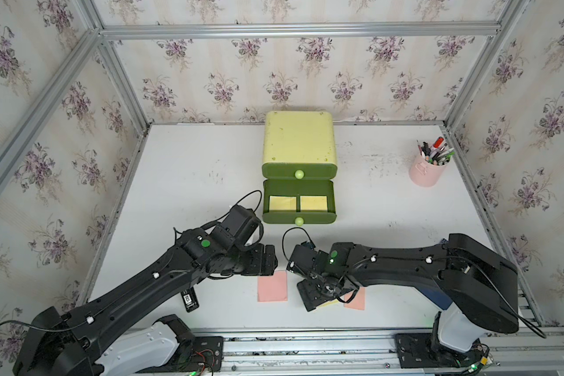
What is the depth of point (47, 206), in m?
0.78
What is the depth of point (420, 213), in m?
1.02
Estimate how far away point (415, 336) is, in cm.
75.4
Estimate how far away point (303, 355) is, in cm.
75.6
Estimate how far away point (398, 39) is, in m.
1.03
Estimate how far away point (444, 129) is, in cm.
126.5
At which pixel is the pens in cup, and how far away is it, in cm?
(438, 153), 101.5 cm
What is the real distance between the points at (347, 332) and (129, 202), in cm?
74.9
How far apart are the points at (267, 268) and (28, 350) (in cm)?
40.7
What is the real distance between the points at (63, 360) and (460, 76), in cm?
125.2
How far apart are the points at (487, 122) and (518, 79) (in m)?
0.17
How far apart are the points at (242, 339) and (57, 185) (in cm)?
60.2
